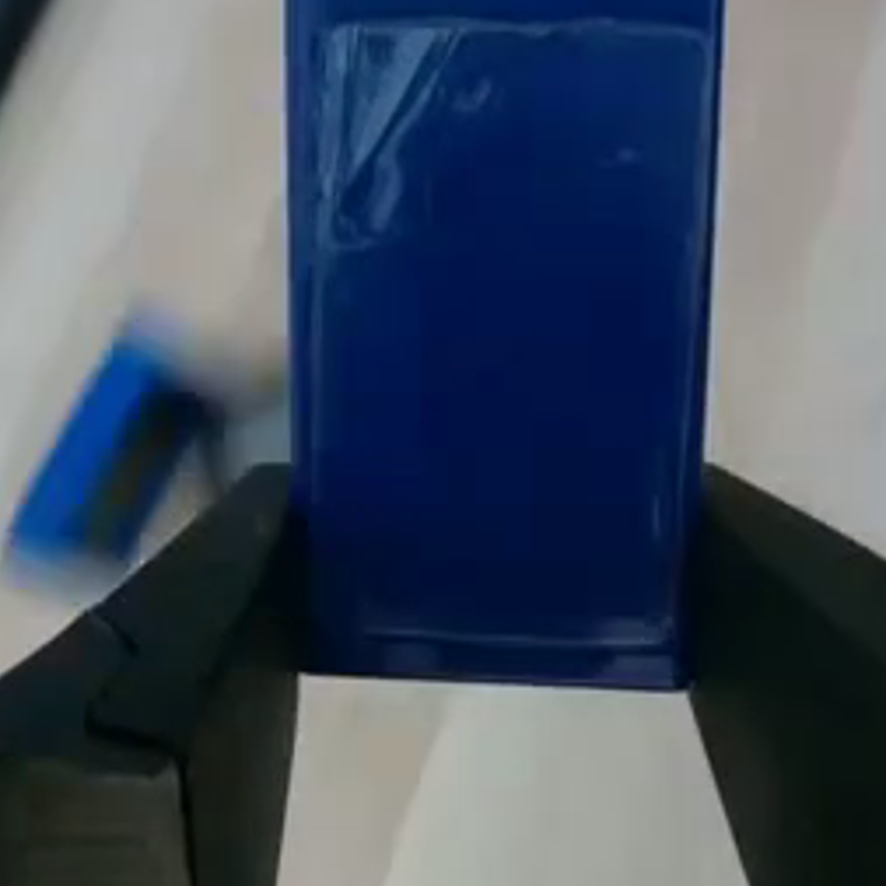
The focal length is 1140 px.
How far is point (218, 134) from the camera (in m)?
0.336
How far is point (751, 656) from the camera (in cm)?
8.4
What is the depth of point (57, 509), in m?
0.265
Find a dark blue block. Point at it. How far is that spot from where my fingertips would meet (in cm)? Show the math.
Where the fingertips would meet: at (479, 504), depth: about 11.0 cm
Dark blue block: at (499, 71), depth: about 9.0 cm
Ahead = object depth - fingertip depth = 9.0 - 11.0 = -2.0 cm
Right of the fingertips: about 0.0 cm
Down from the fingertips: about -3.8 cm
Straight-line distance = sqrt(ahead^2 + right^2 + down^2) = sqrt((-2.0)^2 + 0.0^2 + (-3.8)^2) = 4.3 cm
